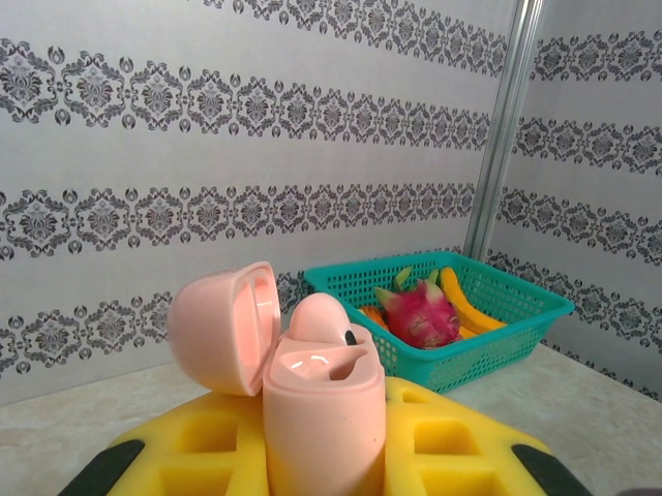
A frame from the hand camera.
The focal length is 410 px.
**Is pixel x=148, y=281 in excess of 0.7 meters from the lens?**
No.

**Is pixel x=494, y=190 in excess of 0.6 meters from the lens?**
Yes.

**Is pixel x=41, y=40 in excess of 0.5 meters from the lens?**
No.

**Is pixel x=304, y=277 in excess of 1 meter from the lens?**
No.

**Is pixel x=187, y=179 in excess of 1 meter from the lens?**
No.

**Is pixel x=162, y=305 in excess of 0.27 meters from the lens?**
Yes.

